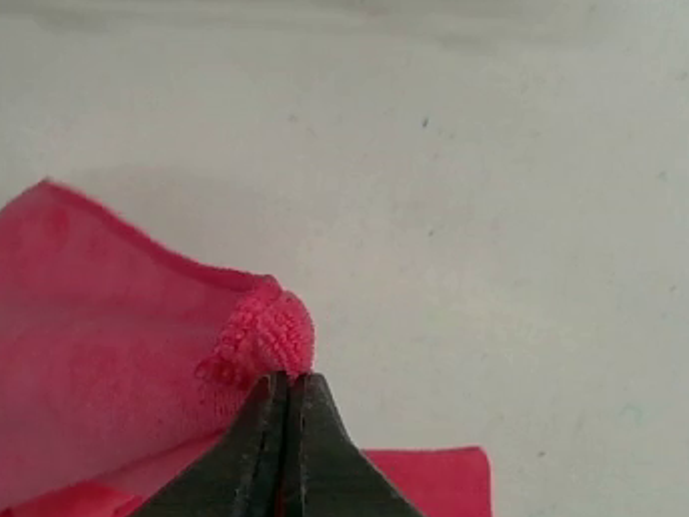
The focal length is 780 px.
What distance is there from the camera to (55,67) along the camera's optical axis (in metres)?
0.405

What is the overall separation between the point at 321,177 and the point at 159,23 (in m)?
0.121

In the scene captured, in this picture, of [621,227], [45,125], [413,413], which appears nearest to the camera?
[45,125]

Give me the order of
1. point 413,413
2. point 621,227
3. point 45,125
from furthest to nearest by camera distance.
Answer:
point 621,227
point 413,413
point 45,125

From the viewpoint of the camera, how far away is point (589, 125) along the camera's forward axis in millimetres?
479

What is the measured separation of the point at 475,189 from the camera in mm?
458

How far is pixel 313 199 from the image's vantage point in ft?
1.425

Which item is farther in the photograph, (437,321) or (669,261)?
(669,261)

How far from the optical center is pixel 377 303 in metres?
0.440

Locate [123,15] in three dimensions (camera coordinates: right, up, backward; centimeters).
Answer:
(-11.9, 13.0, -41.5)

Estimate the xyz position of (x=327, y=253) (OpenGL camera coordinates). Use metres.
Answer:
(-0.010, 0.003, -0.434)

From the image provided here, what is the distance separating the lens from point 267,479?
0.094 metres

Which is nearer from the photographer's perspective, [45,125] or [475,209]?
[45,125]

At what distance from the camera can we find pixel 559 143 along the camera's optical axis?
473 millimetres

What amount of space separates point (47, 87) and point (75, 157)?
0.039 metres

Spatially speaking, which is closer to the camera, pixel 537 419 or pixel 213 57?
pixel 213 57

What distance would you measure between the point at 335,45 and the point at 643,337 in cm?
25.7

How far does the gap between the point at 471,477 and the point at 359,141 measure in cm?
20.2

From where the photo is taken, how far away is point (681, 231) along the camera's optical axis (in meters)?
0.490

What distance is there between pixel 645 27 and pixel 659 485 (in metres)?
0.286

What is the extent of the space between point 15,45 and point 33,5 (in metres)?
0.024

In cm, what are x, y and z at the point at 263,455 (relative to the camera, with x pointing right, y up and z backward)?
(-1.1, -2.6, -10.1)

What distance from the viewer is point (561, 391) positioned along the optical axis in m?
0.464
